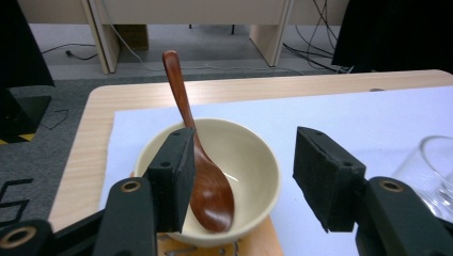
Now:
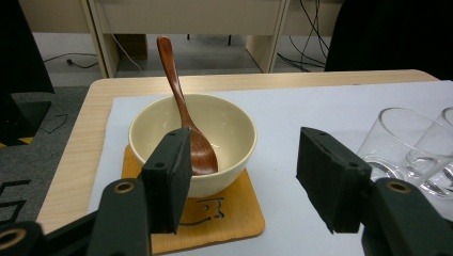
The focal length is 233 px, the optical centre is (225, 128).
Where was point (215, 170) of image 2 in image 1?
[232, 211]
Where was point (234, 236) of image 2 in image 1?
out of view
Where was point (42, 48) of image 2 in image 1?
[40, 40]
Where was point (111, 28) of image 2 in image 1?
[110, 18]
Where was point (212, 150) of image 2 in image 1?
[227, 184]
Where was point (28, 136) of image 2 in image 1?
[29, 132]
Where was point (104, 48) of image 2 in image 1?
[103, 40]
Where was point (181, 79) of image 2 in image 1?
[186, 85]
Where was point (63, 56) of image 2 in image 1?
[62, 47]
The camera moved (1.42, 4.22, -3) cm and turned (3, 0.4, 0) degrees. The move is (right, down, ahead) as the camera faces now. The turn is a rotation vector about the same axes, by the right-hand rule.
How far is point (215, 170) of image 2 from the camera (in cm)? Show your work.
In image 1: (232, 211)
Lens distortion: small
With the camera's turn undone = (232, 211) rotated by (-3, -0.4, 0) degrees = (230, 225)
Parallax in y = 225 − 170 = 55 px
Pixels from centre = 225 − 128 = 97 px
Depth = (focal length × move down − pixels from centre × move ahead) ÷ parallax = (233 × 4.22 − 97 × (-3)) ÷ 55 = (983.26 − (-291)) ÷ 55 = 1274.26 ÷ 55 = 23.2 cm
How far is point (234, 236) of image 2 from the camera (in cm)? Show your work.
In image 1: out of view, so can't triangulate
Depth ≈ 21.5 cm
